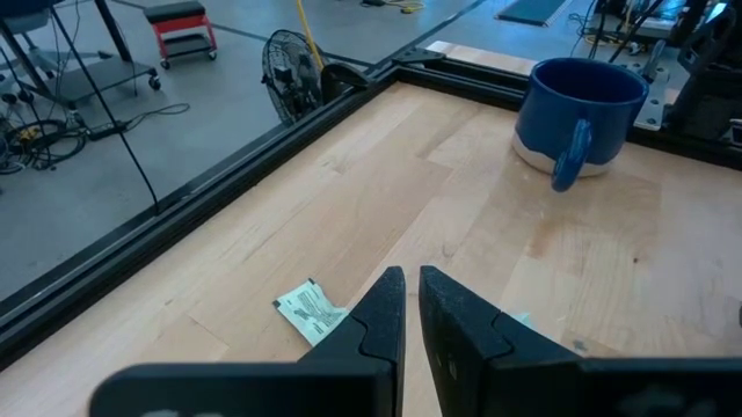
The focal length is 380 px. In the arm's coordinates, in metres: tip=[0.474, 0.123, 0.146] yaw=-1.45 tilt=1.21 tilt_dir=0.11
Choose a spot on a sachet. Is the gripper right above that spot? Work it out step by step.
Sachet: at (310, 312)
Where the gripper would land: below the picture
Gap right in the picture ≈ -0.053 m
Gap up in the picture ≈ 0.086 m
Picture right, in the arm's axes = (cos(yaw), sin(yaw)) = (cos(-1.45), sin(-1.45)) = (0.121, -0.993)
Picture up, in the arm's axes = (-sin(yaw), cos(yaw)) = (0.993, 0.121)
Move = gap right × picture right + gap up × picture up = -0.053 × (0.121, -0.993) + 0.086 × (0.993, 0.121) = (0.079, 0.063) m
Target = tip + move = (0.474, 0.123) + (0.079, 0.063) = (0.553, 0.186) m
Length of the move = √(0.079² + 0.063²) = 0.101 m
Lined up (within 0.02 m)? 0.101 ≥ 0.02, so no
